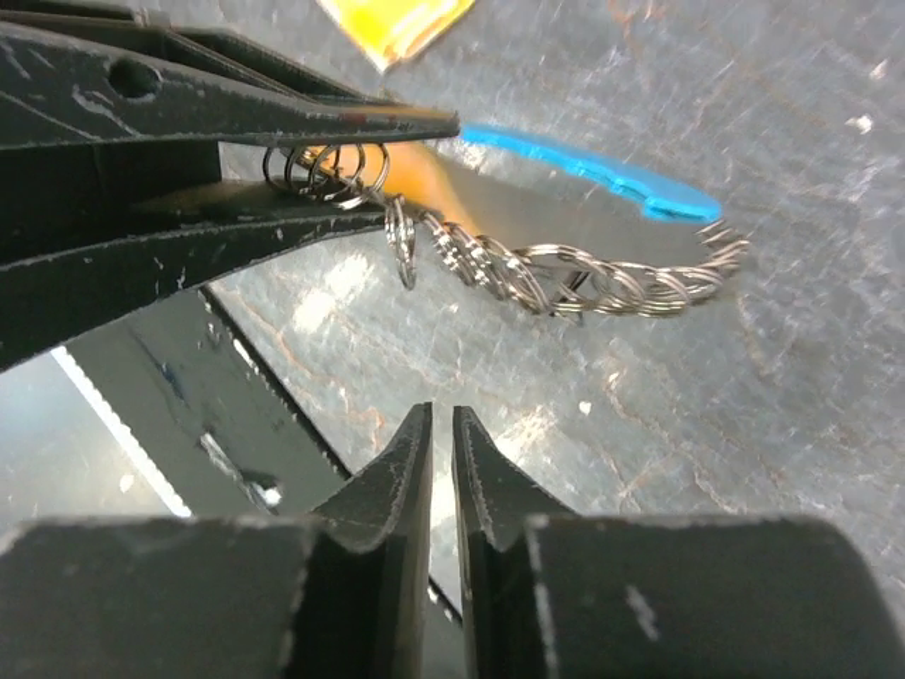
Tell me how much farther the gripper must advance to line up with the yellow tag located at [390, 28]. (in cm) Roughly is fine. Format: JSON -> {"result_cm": 26}
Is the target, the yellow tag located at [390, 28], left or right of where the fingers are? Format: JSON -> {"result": "left"}
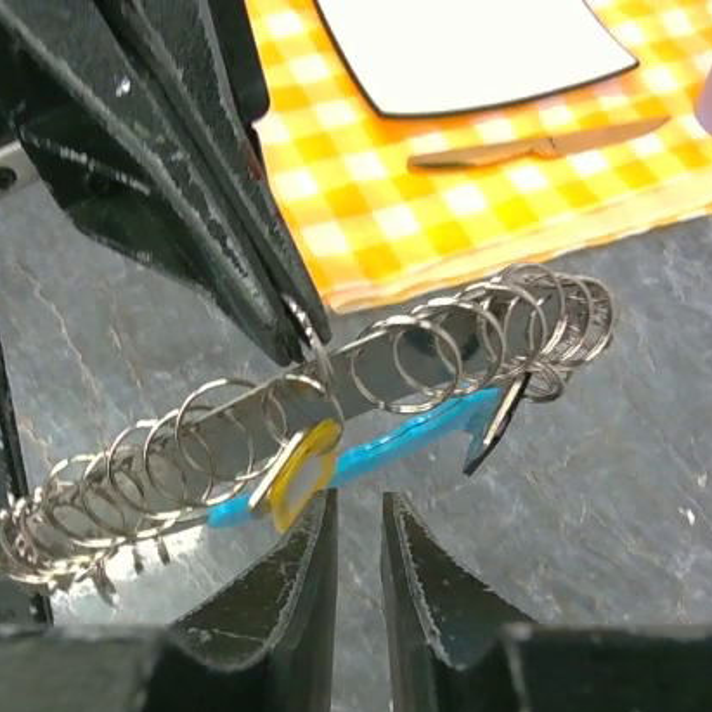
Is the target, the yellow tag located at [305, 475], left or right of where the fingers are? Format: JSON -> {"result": "left"}
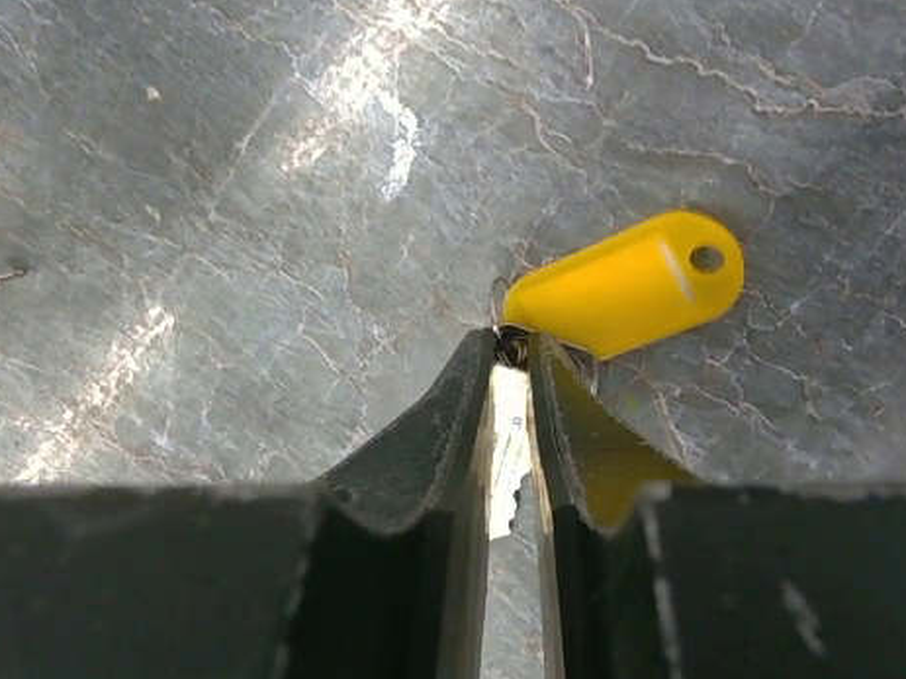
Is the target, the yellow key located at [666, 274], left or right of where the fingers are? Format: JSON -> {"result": "right"}
